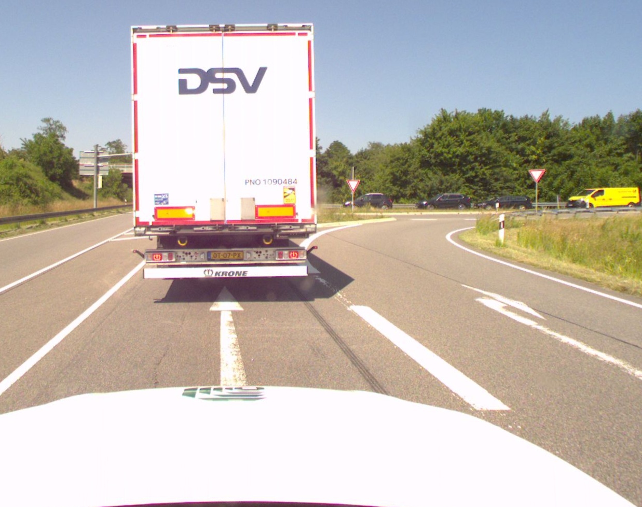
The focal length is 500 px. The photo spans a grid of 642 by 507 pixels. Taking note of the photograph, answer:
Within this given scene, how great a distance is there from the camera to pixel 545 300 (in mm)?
8161

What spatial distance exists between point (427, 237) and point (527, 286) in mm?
10964

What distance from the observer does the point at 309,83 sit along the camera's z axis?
23.0 feet

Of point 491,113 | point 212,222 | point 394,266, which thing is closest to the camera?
point 212,222

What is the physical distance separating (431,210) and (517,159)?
20.4 meters

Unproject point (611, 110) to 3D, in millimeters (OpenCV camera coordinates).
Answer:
(30073, -15498, 60223)

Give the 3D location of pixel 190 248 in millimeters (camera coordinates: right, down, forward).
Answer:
(-2539, -87, 9339)

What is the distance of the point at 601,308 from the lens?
310 inches

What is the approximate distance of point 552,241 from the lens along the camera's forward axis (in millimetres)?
18160

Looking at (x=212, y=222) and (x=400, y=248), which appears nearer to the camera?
(x=212, y=222)

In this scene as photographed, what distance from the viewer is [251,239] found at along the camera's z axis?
9358 mm

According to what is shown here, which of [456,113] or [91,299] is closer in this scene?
[91,299]

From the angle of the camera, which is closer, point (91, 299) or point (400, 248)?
point (91, 299)

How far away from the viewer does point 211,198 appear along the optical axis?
7.13 metres

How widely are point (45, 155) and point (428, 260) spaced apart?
65.5m

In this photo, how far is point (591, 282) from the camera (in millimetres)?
10377

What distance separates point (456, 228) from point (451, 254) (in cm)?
1241

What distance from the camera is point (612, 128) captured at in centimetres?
6022

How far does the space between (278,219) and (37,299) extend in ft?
12.7

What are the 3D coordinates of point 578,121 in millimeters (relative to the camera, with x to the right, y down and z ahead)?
(26269, -14171, 58958)

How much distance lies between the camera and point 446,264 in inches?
480

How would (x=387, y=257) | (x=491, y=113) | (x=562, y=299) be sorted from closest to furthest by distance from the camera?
(x=562, y=299)
(x=387, y=257)
(x=491, y=113)

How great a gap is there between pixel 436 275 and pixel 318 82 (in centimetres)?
478
